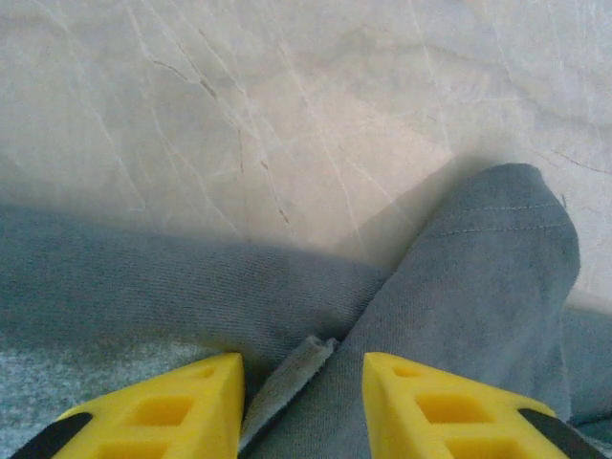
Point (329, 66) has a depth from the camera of 9.9 centimetres.
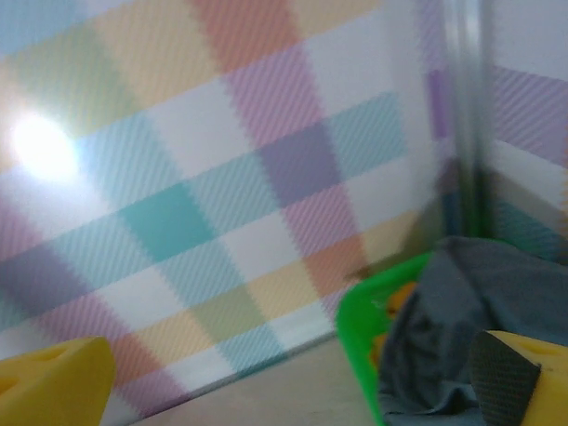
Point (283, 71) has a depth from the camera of 37.9 centimetres.
